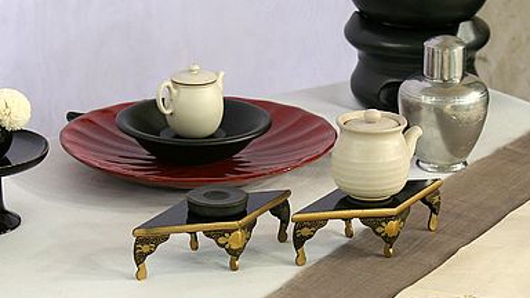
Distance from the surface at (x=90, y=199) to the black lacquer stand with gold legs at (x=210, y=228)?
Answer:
The distance of the black lacquer stand with gold legs at (x=210, y=228) from the surface at (x=90, y=199) is about 0.21 m.
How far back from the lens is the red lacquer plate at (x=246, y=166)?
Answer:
The red lacquer plate at (x=246, y=166) has a depth from the camera of 2.15 m.
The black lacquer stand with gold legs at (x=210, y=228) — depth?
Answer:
The camera sees the black lacquer stand with gold legs at (x=210, y=228) at a depth of 1.92 m.
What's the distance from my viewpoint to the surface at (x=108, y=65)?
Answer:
The scene depth at the surface at (x=108, y=65) is 3.02 m.
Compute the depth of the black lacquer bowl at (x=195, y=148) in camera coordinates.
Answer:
In camera coordinates, the black lacquer bowl at (x=195, y=148) has a depth of 2.11 m.
